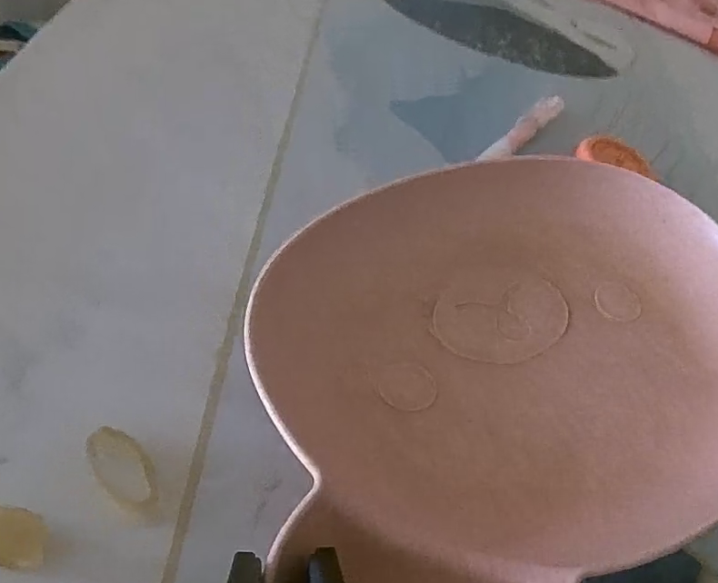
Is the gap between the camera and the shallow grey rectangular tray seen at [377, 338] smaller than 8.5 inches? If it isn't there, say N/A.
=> N/A
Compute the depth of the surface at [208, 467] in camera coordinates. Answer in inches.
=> The depth is 9.2 inches.
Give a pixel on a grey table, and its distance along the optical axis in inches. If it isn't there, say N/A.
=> [74, 271], 11.0 inches
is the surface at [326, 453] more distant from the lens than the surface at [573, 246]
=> no
